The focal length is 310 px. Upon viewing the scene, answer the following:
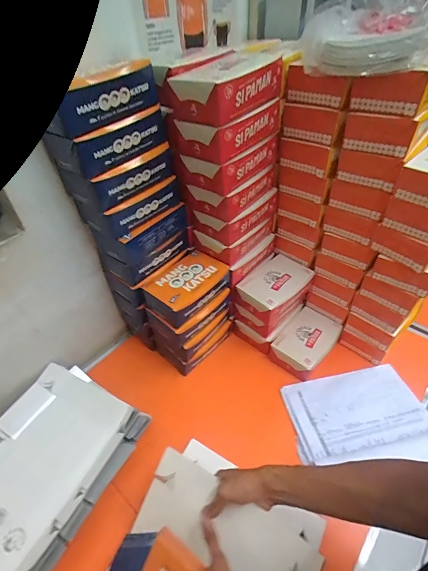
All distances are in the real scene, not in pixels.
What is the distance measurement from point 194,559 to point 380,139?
74.6 centimetres

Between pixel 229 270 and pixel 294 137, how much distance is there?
310 mm

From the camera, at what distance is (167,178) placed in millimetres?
620

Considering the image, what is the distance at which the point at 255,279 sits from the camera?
31.12 inches

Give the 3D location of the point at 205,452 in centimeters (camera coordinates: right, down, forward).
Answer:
(-1.8, 34.9, 65.8)

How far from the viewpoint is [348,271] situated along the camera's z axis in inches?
29.60

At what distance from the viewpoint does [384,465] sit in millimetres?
416

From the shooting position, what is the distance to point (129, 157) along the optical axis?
52.8 cm

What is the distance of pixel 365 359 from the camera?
0.840 m

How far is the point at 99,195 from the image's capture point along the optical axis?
52.2 centimetres

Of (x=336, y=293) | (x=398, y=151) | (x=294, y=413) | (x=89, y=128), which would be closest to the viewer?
(x=89, y=128)

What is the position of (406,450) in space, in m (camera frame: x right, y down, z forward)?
(0.392, 0.336, 0.640)

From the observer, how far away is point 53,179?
1.859ft

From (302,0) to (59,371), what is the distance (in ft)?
3.153

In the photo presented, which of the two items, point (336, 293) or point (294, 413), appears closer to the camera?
point (294, 413)

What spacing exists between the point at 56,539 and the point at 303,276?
0.716 m

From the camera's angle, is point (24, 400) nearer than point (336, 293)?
Yes

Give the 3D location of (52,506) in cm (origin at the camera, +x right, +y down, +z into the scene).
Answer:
(-29.9, 40.8, 58.1)

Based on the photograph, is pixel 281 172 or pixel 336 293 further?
pixel 336 293

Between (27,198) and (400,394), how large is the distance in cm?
90.0

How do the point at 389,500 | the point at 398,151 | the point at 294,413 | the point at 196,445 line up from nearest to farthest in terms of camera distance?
1. the point at 389,500
2. the point at 398,151
3. the point at 196,445
4. the point at 294,413

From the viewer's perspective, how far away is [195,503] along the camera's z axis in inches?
20.85

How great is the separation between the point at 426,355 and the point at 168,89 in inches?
37.72
